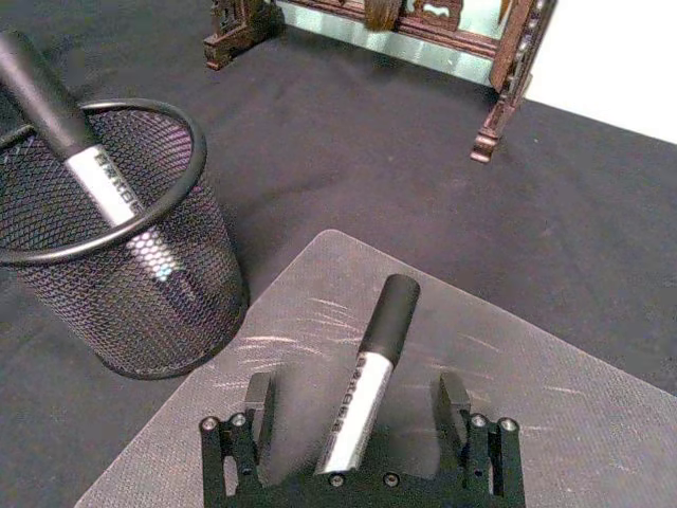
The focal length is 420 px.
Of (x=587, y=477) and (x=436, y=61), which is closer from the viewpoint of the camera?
(x=587, y=477)

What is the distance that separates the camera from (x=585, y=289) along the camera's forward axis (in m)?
0.229

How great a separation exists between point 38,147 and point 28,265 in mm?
73

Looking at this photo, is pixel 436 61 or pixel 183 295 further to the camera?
pixel 436 61

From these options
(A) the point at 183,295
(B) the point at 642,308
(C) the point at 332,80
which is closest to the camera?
(A) the point at 183,295

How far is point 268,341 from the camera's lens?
0.687 feet

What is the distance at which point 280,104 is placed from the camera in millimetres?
341

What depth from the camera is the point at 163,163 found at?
0.187m

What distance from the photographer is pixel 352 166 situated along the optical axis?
0.962 ft

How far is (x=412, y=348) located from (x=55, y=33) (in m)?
0.476

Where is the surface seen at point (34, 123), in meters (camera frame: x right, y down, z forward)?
(-0.114, -0.049, 0.156)

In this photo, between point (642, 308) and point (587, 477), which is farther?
point (642, 308)

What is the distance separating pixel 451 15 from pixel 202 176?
230mm

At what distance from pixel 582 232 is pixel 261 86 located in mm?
273

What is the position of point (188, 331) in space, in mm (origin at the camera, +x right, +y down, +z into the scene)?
(-64, 34, 181)

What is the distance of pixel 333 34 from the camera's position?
0.409 m

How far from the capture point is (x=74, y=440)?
18.2cm

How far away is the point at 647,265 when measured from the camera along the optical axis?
238 mm

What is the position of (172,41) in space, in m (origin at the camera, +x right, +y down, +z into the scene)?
(-0.161, -0.210, 0.409)

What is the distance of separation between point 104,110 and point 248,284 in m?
0.108

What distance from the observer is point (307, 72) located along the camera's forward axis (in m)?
0.371

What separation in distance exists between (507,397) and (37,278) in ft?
0.637

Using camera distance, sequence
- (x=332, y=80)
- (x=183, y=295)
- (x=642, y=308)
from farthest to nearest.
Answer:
(x=332, y=80) > (x=642, y=308) > (x=183, y=295)
